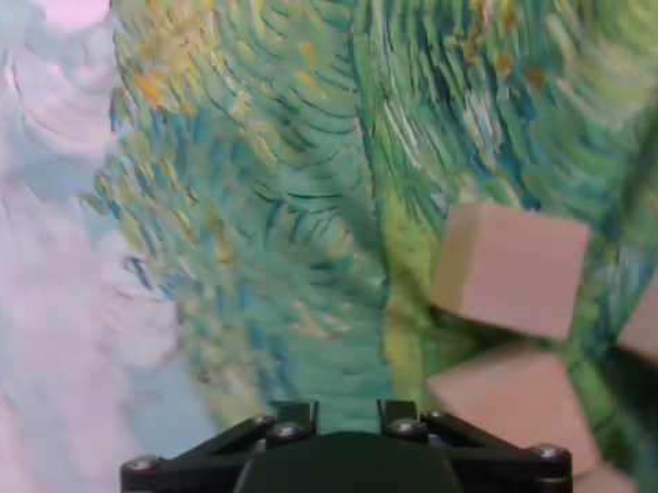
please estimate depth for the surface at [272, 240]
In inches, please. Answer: 14 inches or so.
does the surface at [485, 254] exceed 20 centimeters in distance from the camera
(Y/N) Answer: Y.
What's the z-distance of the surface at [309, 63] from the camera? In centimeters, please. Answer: Its depth is about 35 centimeters.
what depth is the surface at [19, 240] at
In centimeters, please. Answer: Looks like 34 centimeters.
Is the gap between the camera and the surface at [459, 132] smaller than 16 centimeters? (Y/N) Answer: N.
